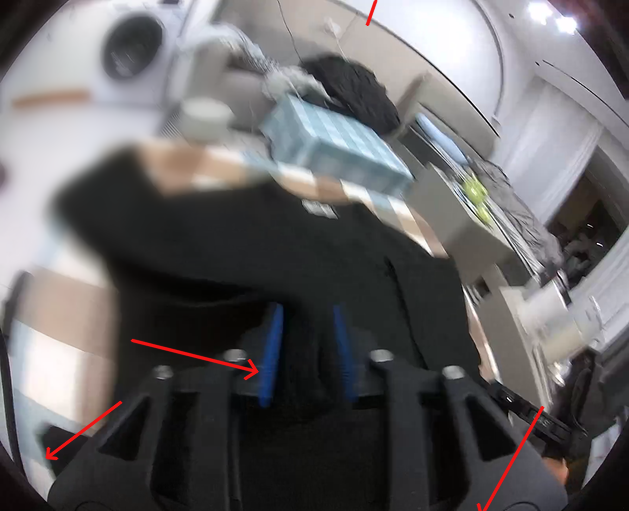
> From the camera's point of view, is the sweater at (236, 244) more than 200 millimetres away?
Yes.
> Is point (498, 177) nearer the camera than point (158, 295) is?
No.
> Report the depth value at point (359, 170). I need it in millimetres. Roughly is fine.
1047 millimetres.
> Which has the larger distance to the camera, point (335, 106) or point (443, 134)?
Point (443, 134).
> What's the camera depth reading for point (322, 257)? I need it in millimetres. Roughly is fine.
360 millimetres.
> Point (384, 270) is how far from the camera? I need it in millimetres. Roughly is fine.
402 millimetres.
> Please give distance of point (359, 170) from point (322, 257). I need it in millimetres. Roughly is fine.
810 millimetres.
